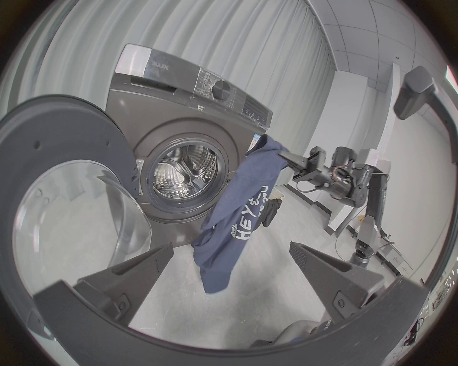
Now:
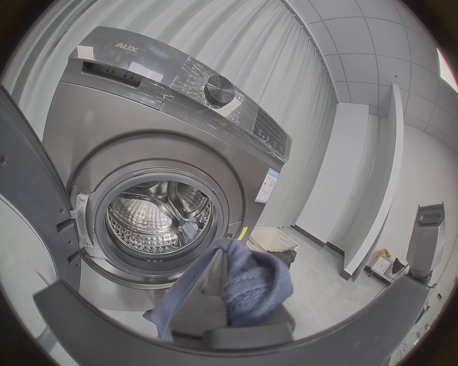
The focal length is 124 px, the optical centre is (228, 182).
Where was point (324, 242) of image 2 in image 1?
[313, 201]
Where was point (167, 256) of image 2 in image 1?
[187, 199]
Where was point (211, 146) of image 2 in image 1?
[217, 123]
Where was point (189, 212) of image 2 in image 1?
[197, 170]
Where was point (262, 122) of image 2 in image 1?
[248, 104]
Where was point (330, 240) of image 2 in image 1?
[319, 199]
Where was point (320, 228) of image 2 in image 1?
[309, 188]
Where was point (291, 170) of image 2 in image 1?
[284, 133]
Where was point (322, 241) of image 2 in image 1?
[312, 200]
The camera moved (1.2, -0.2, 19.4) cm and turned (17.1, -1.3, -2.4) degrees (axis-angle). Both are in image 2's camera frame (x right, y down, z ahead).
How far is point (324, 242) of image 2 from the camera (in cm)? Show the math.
Same point in image 1: (313, 201)
Lens distortion: too large to triangulate
Depth by eye ≈ 171.5 cm
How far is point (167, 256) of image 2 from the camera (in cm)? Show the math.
Same point in image 1: (187, 199)
Lens distortion: too large to triangulate
Depth by eye ≈ 35.3 cm
